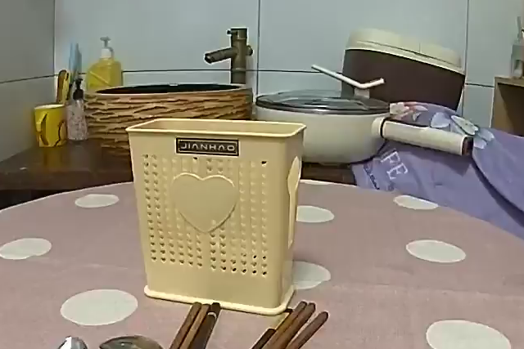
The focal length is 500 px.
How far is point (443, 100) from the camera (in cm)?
113.2
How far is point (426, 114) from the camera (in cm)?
96.4
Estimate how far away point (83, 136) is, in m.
1.23
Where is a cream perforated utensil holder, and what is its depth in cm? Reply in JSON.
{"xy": [214, 185], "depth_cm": 39.7}
